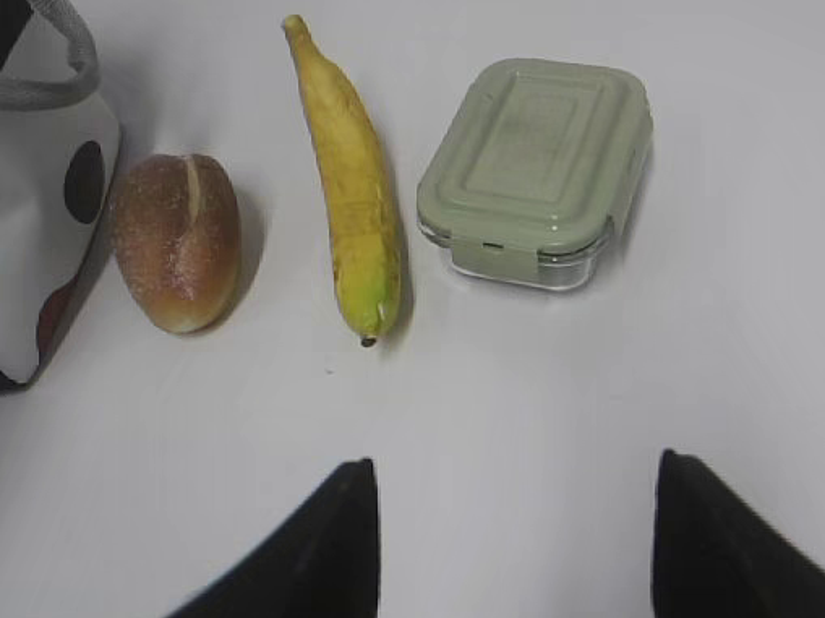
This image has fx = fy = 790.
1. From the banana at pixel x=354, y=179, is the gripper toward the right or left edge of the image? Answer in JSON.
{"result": "right"}
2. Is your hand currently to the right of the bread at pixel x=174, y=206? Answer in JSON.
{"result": true}
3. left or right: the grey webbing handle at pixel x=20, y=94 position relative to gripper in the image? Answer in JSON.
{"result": "left"}
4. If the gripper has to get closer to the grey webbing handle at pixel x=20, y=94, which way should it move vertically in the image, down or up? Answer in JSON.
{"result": "up"}
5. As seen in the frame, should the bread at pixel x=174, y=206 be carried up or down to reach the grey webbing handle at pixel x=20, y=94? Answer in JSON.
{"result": "up"}
